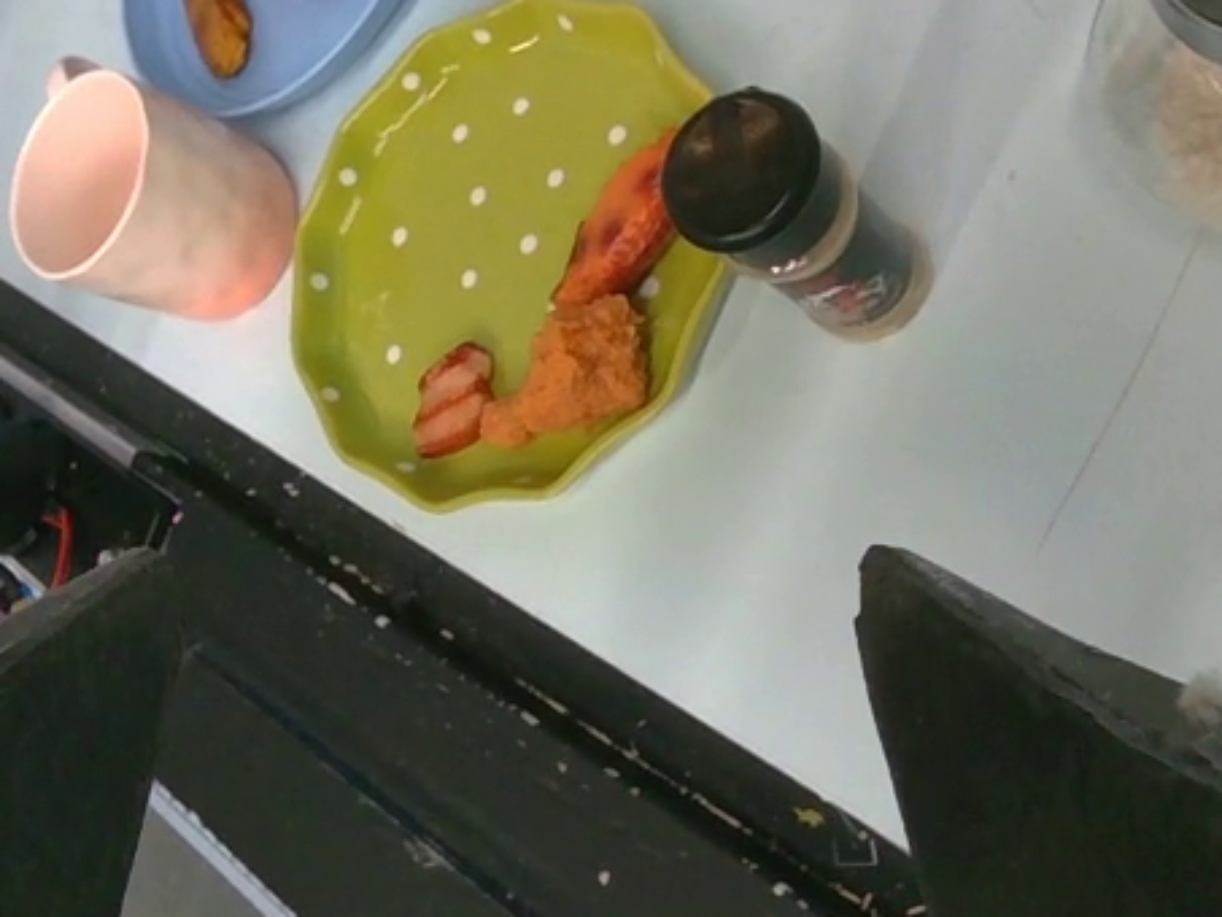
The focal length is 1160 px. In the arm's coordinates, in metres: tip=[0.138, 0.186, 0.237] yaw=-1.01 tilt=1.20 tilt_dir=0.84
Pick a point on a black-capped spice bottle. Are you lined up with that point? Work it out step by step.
Black-capped spice bottle: pixel (770, 203)
Where the gripper would land if lowered straight down: (976, 640)
Offset right in the picture: about -0.013 m
Offset up in the picture: about 0.099 m
Picture right, in the arm's axes = (cos(yaw), sin(yaw)) = (cos(-1.01), sin(-1.01)) = (0.532, -0.847)
Picture up, in the arm's axes = (-sin(yaw), cos(yaw)) = (0.847, 0.532)
Move = offset right * picture right + offset up * picture up = -0.013 * (0.532, -0.847) + 0.099 * (0.847, 0.532) = (0.077, 0.064) m
Target = tip + move = (0.138, 0.186) + (0.077, 0.064) = (0.215, 0.250) m
Length of the move = sqrt(0.077^2 + 0.064^2) = 0.100 m
Lined up (within 0.02 m)? 0.100 >= 0.02, so no
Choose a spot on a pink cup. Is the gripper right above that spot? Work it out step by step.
Pink cup: pixel (152, 195)
Where the gripper would land if lowered straight down: (976, 640)
Offset right in the picture: about -0.269 m
Offset up in the picture: about 0.172 m
Picture right, in the arm's axes = (cos(yaw), sin(yaw)) = (cos(-1.01), sin(-1.01)) = (0.532, -0.847)
Picture up, in the arm's axes = (-sin(yaw), cos(yaw)) = (0.847, 0.532)
Move = offset right * picture right + offset up * picture up = -0.269 * (0.532, -0.847) + 0.172 * (0.847, 0.532) = (0.003, 0.319) m
Target = tip + move = (0.138, 0.186) + (0.003, 0.319) = (0.141, 0.505) m
Length of the move = sqrt(0.003^2 + 0.319^2) = 0.319 m
Lined up (within 0.02 m)? 0.319 >= 0.02, so no
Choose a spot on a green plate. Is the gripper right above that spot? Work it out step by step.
Green plate: pixel (532, 93)
Where the gripper would land if lowered straight down: (976, 640)
Offset right in the picture: about -0.142 m
Offset up in the picture: about 0.210 m
Picture right, in the arm's axes = (cos(yaw), sin(yaw)) = (cos(-1.01), sin(-1.01)) = (0.532, -0.847)
Picture up, in the arm's axes = (-sin(yaw), cos(yaw)) = (0.847, 0.532)
Move = offset right * picture right + offset up * picture up = -0.142 * (0.532, -0.847) + 0.210 * (0.847, 0.532) = (0.102, 0.232) m
Target = tip + move = (0.138, 0.186) + (0.102, 0.232) = (0.240, 0.418) m
Length of the move = sqrt(0.102^2 + 0.232^2) = 0.253 m
Lined up (within 0.02 m)? 0.253 >= 0.02, so no
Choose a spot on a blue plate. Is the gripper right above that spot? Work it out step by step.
Blue plate: pixel (316, 28)
Where the gripper would land if lowered straight down: (976, 640)
Offset right in the picture: about -0.260 m
Offset up in the picture: about 0.278 m
Picture right, in the arm's axes = (cos(yaw), sin(yaw)) = (cos(-1.01), sin(-1.01)) = (0.532, -0.847)
Picture up, in the arm's axes = (-sin(yaw), cos(yaw)) = (0.847, 0.532)
Move = offset right * picture right + offset up * picture up = -0.260 * (0.532, -0.847) + 0.278 * (0.847, 0.532) = (0.097, 0.368) m
Target = tip + move = (0.138, 0.186) + (0.097, 0.368) = (0.235, 0.554) m
Length of the move = sqrt(0.097^2 + 0.368^2) = 0.381 m
Lined up (within 0.02 m)? 0.381 >= 0.02, so no
